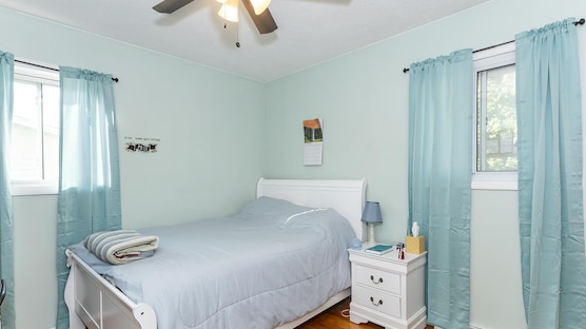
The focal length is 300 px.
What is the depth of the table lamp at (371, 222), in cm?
269.9
